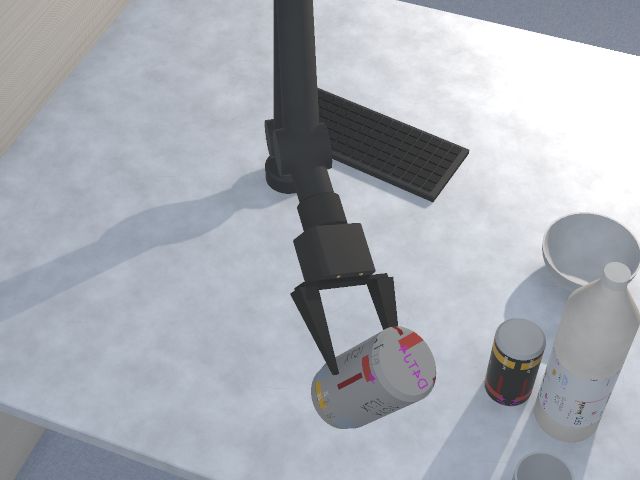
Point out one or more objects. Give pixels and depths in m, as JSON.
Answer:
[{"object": "bottle", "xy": [587, 356], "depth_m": 1.212}, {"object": "bowl", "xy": [587, 248], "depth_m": 1.566}]

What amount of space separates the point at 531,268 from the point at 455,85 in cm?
42.7

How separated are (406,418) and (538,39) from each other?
0.862 meters

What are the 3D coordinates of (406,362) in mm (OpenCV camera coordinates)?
(97, 137, 1140)

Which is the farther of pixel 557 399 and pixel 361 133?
pixel 361 133

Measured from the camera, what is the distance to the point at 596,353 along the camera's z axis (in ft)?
3.945

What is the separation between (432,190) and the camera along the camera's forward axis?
1.641 meters

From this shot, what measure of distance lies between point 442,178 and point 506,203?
0.362ft

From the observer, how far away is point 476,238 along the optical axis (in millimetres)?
1594

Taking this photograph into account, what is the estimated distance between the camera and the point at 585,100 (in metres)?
1.800

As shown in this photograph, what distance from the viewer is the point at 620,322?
1.176m

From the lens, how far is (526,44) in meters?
1.900

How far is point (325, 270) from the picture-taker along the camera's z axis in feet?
3.924

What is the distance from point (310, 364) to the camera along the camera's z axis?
144.2 cm

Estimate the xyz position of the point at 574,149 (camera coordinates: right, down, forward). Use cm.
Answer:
(43.0, -15.3, 172.1)

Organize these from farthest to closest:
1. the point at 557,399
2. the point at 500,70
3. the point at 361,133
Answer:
the point at 500,70, the point at 361,133, the point at 557,399

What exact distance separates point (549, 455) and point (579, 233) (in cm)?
43.3

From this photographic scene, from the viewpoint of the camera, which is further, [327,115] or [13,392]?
[327,115]
